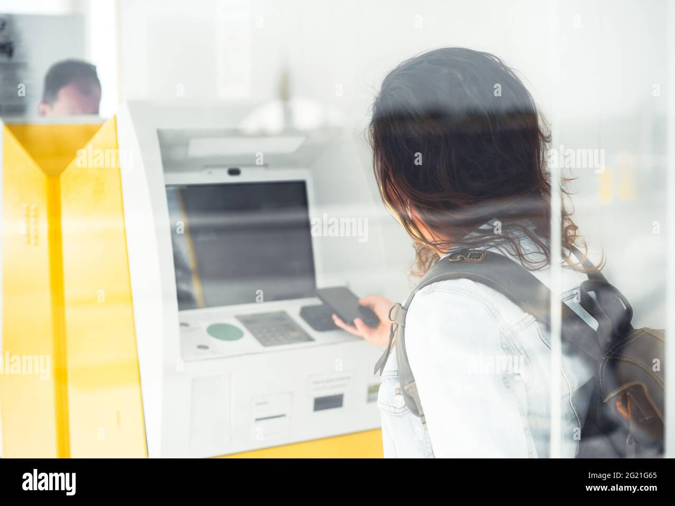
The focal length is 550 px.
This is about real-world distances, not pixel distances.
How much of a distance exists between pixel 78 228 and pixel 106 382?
20.0 inches

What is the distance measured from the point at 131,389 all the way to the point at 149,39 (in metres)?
1.05

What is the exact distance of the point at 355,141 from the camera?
170 cm

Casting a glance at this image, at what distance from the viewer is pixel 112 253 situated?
64.0 inches

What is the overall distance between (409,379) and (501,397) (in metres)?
0.20

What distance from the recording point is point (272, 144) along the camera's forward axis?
1.71 m

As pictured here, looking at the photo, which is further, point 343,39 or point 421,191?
point 343,39

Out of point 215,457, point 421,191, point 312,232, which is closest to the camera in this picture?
point 421,191

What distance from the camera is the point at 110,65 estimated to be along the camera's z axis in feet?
5.34

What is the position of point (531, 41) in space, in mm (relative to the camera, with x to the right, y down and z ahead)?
(568, -620, 1624)

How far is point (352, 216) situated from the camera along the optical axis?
1707 mm

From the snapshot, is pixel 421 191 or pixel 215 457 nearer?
pixel 421 191

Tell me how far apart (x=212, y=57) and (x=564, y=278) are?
1246 millimetres

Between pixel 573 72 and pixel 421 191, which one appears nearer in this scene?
pixel 421 191

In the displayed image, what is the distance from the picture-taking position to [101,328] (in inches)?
66.9

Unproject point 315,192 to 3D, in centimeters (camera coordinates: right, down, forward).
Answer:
(-7, -20, 184)

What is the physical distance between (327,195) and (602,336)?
90cm

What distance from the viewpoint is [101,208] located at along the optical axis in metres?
1.66

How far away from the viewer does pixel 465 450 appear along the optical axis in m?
1.20

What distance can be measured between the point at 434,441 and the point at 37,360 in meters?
1.40

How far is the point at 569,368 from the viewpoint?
1.34 m

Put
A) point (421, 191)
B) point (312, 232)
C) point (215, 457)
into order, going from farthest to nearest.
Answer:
point (312, 232) > point (215, 457) > point (421, 191)

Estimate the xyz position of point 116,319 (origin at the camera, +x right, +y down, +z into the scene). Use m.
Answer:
(-0.65, 0.19, 1.63)
